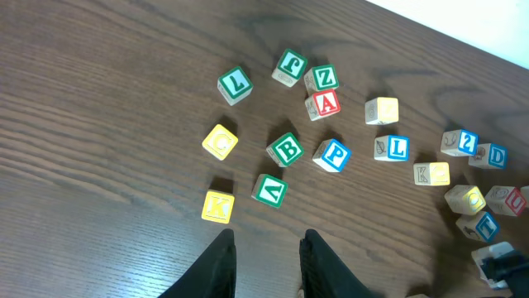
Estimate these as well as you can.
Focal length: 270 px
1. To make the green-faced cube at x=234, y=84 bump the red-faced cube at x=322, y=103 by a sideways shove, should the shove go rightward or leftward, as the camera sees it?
Rightward
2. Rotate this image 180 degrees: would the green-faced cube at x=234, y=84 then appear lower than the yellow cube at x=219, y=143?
Yes
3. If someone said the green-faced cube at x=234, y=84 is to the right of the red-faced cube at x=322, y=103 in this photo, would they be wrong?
Yes
